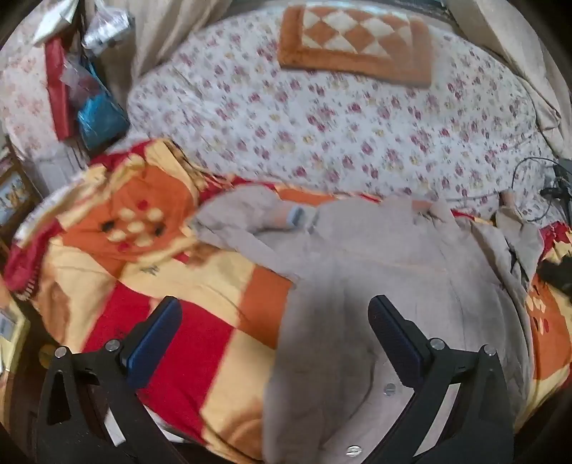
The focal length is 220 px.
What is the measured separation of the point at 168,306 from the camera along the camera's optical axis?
0.302 feet

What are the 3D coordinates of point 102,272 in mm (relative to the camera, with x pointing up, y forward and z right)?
(-67, 290, -301)

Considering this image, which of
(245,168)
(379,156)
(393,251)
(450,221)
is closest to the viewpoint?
(393,251)

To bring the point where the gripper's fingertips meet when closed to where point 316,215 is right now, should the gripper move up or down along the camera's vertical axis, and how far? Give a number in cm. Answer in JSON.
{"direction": "up", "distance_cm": 6.6}

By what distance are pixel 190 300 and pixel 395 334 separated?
9.91 inches

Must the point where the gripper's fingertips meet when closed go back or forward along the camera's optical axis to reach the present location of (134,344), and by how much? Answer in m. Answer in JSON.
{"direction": "back", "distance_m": 0.068}

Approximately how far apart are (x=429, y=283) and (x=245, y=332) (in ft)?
0.855

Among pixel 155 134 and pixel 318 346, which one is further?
pixel 155 134

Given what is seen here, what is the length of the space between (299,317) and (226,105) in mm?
559

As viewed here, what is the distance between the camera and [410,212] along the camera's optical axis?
14.91 inches

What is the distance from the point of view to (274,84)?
0.470 meters

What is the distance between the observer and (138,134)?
62.2cm

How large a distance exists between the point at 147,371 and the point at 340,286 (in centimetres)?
23.5

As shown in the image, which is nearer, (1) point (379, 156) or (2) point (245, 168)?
(1) point (379, 156)

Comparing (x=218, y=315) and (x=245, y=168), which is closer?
(x=218, y=315)

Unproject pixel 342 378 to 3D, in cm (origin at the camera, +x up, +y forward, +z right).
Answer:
(-14.9, 18.3, 6.8)

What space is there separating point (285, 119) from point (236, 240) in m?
0.346

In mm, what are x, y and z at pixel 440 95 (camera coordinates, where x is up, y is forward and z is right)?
(359, 363, 427)

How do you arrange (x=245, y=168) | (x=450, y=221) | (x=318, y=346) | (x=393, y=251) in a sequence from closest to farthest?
1. (x=318, y=346)
2. (x=393, y=251)
3. (x=450, y=221)
4. (x=245, y=168)

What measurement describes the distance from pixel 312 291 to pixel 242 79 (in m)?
0.553

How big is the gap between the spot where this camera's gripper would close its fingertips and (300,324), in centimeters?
12.1

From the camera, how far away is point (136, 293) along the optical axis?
0.961 feet

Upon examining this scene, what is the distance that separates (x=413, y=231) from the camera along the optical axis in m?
0.343

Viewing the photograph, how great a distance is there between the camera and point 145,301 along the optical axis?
27.8cm

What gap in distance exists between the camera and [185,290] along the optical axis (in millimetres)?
279

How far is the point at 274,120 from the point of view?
49.6 centimetres

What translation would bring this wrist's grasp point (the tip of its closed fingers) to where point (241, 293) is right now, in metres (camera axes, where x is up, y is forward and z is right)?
(-0.044, 0.148, -0.045)
